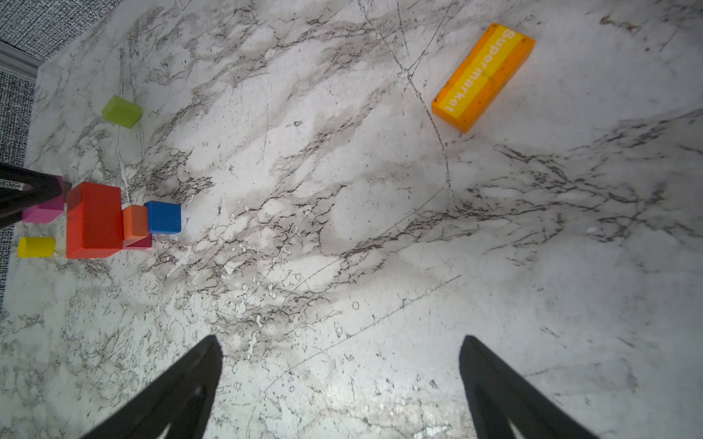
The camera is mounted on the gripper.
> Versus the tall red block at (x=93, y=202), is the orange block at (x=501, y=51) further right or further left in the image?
right
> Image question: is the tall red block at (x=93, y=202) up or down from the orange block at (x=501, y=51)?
down
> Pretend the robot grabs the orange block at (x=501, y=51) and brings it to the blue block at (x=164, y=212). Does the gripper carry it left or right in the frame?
left
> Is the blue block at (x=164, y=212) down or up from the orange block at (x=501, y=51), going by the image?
down
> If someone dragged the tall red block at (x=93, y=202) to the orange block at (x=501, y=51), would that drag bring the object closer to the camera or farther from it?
closer
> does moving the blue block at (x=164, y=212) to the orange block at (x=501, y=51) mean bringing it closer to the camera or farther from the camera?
closer
